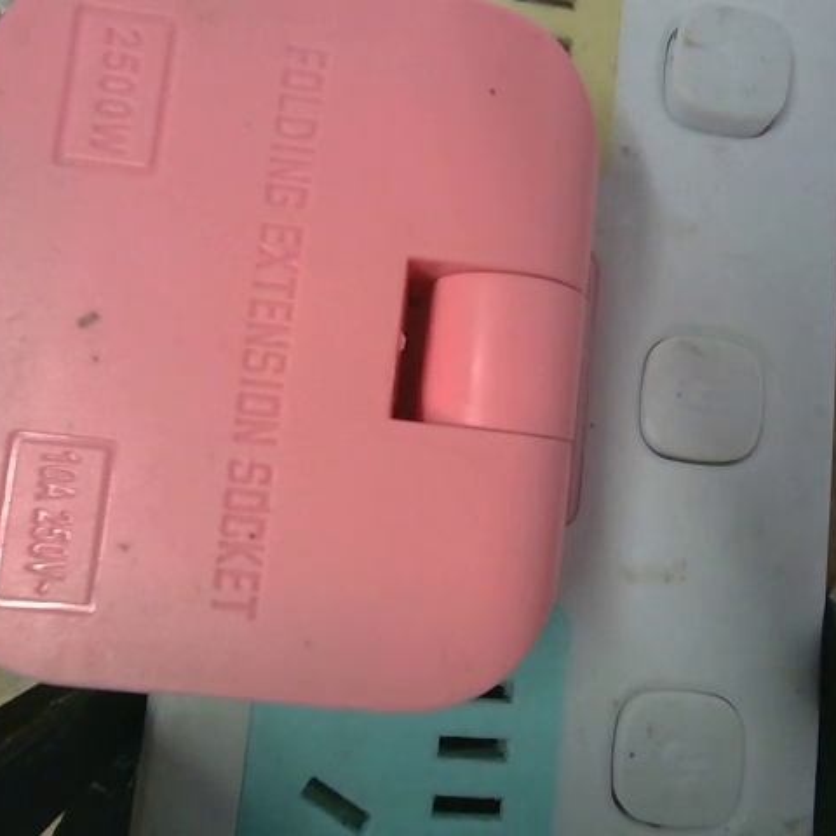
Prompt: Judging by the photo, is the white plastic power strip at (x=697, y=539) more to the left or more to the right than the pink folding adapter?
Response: Right

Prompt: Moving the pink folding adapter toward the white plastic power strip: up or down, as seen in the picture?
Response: Down

